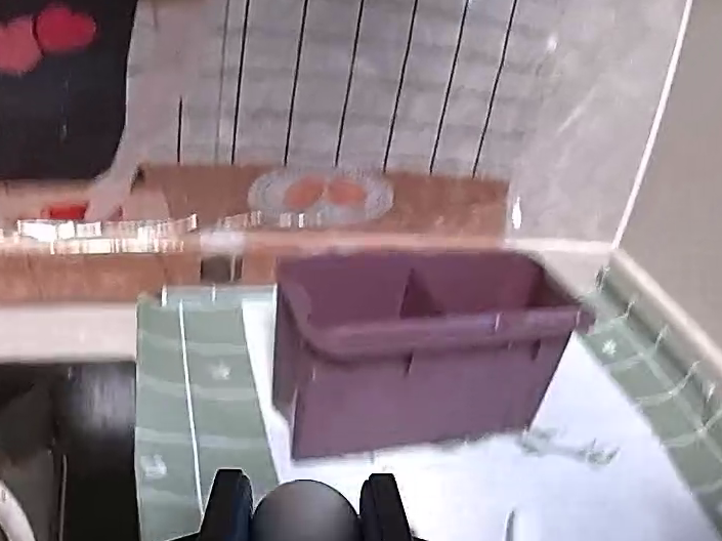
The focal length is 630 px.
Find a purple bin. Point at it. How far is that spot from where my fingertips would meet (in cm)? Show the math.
Where the fingertips would meet: pixel (300, 486), depth ≈ 13.1 cm
Purple bin: pixel (398, 347), depth ≈ 33.8 cm
Forward = object depth − fingertip depth = 33.8 − 13.1 = 20.7 cm
Right of the fingertips ≈ 5.3 cm
Down from the fingertips ≈ -2.1 cm
Distance = √(forward² + right² + down²) = √(20.7² + 5.3² + (-2.1)²) = 21.5 cm
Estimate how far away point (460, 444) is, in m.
0.42
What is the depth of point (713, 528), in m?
0.37
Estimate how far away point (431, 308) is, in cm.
41.3
